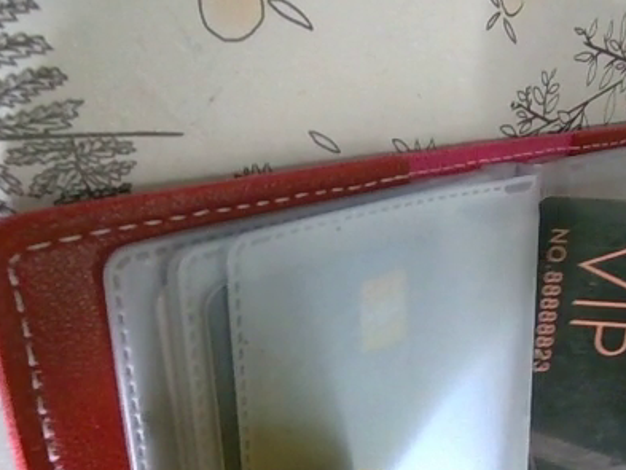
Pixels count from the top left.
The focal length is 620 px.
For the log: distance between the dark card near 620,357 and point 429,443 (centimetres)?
Roughly 3.6 cm.
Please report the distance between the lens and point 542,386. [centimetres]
Close to 11.0 cm.
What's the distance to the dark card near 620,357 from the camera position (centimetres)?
Looks like 10.3 cm.
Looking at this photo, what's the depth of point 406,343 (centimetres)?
Looks like 9.4 cm.
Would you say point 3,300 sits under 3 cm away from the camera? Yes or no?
no
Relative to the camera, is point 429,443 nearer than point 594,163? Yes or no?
yes
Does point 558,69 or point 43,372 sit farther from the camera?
The more distant is point 558,69.
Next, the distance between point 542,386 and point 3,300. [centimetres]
Somewhere around 8.9 cm.
